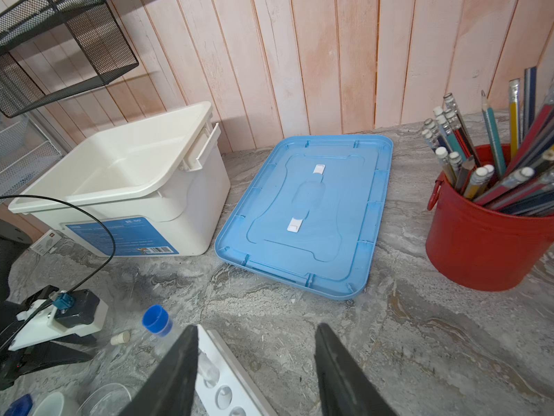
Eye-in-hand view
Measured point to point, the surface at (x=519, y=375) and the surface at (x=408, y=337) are 3.2 inches apart.
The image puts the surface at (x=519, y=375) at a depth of 9.0 inches.
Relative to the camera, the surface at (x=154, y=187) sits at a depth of 10.6 inches.
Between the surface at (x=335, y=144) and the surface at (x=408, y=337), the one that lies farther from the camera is the surface at (x=335, y=144).
